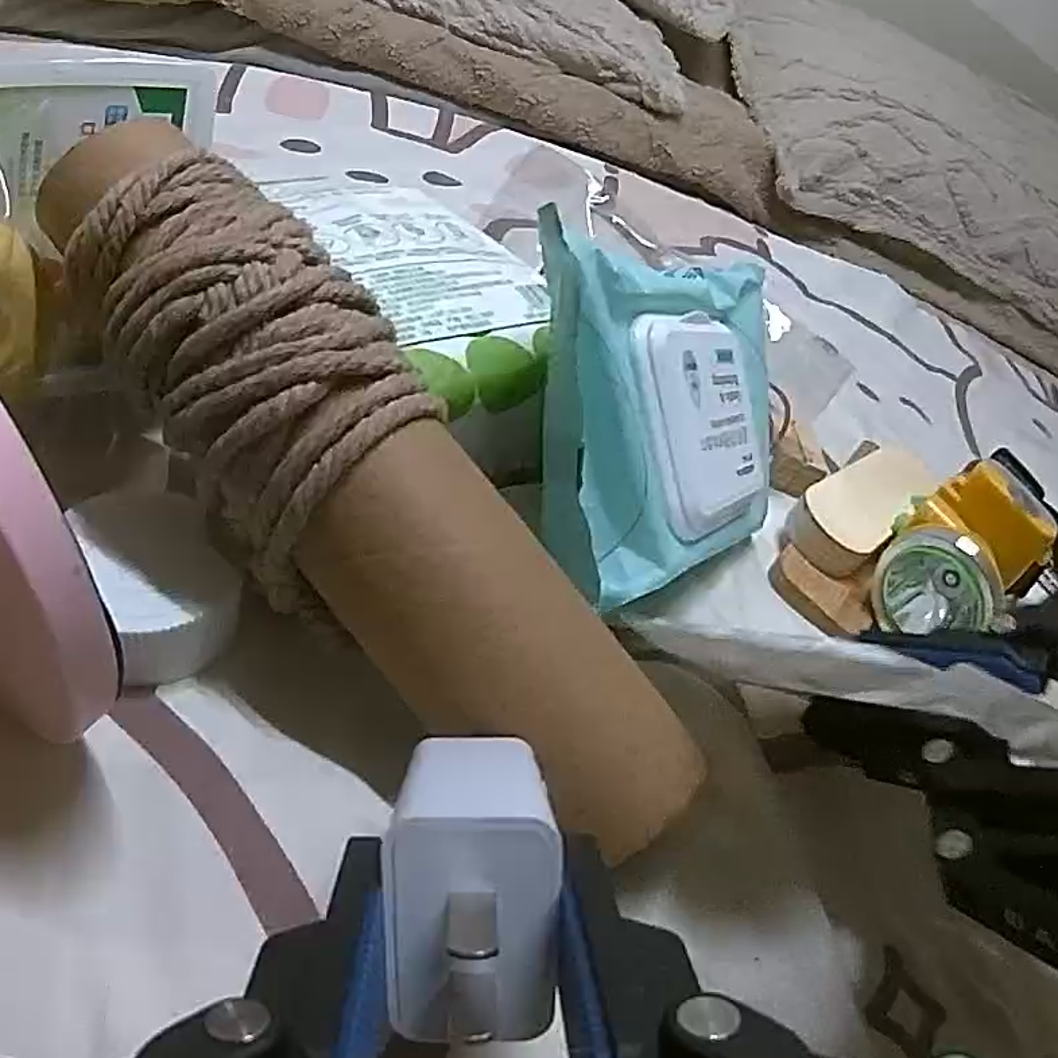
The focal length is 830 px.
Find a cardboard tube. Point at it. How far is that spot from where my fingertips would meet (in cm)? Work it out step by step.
Where the fingertips would meet: at (462, 869), depth ≈ 13.1 cm
Cardboard tube: at (415, 551), depth ≈ 15.3 cm
Forward = object depth - fingertip depth = 15.3 - 13.1 = 2.2 cm
Right of the fingertips ≈ -0.9 cm
Down from the fingertips ≈ -5.4 cm
Distance = sqrt(forward^2 + right^2 + down^2) = sqrt(2.2^2 + (-0.9)^2 + (-5.4)^2) = 5.9 cm
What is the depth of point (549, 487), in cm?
19.6
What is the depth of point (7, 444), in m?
0.096
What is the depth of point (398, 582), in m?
0.154
